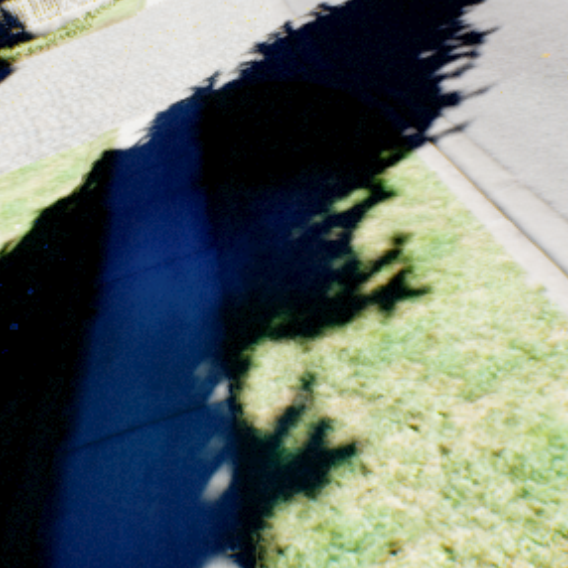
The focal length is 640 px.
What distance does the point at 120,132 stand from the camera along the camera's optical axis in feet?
29.0

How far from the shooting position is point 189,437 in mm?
3958

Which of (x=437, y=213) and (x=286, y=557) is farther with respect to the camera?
(x=437, y=213)

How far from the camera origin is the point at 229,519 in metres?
3.48

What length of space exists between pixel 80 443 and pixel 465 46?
243 inches

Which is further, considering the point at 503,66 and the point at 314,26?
the point at 314,26

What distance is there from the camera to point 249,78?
9.08 m

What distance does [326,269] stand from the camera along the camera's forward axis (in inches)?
190

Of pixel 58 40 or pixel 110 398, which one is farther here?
pixel 58 40

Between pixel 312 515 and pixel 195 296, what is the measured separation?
2096 millimetres

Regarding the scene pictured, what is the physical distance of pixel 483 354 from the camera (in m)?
3.82

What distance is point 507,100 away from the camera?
6240 millimetres

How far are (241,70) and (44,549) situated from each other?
7550mm

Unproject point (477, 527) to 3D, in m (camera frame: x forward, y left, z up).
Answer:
(3.12, -0.78, -0.98)

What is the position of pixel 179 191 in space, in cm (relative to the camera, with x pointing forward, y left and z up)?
(661, 111, 99)

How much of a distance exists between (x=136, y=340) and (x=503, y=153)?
11.1ft

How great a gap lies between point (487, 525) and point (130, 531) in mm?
1738

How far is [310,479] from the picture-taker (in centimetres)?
352

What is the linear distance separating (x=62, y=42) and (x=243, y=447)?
17621 mm

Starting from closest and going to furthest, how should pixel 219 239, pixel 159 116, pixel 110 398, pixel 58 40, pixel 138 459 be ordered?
pixel 138 459 < pixel 110 398 < pixel 219 239 < pixel 159 116 < pixel 58 40

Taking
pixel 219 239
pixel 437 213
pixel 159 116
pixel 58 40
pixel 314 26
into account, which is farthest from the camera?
pixel 58 40

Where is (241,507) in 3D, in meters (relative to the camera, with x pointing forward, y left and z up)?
(3.51, 0.24, -1.08)

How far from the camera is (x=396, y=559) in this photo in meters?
3.11
